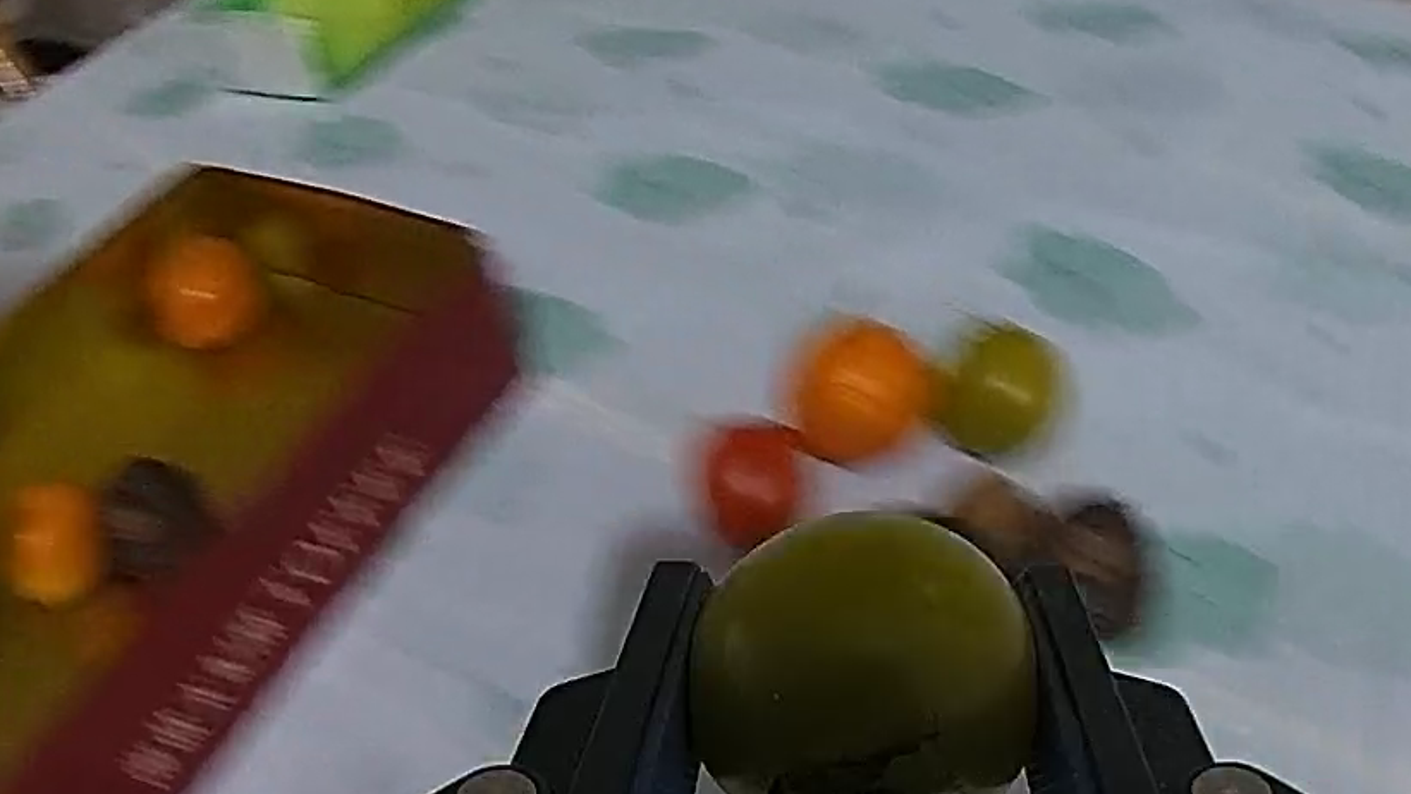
Query: To widen the gap between the green tomato seen at x=1004, y=385 and the red tomato seen at x=746, y=456 by nudging only the red tomato seen at x=746, y=456, which side of the red tomato seen at x=746, y=456 do you touch, left or right, in the camera's view?
A) right B) left
Result: A
Query: Swinging the camera left or right: which one points it more away from the green tomato seen at x=1004, y=385?
A) left B) right
Result: A
